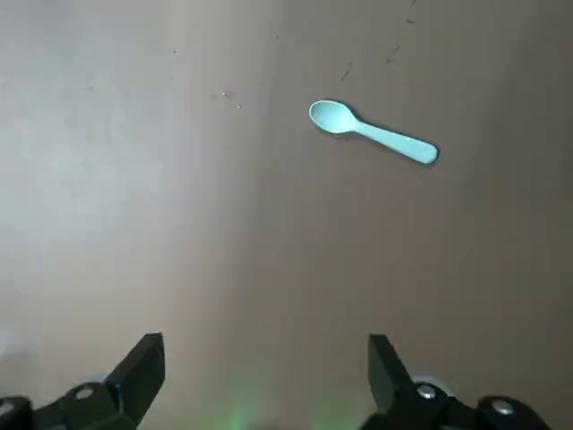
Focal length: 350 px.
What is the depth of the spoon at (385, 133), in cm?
41.0
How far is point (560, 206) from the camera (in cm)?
42.3
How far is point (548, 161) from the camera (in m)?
0.407
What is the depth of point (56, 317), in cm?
50.6
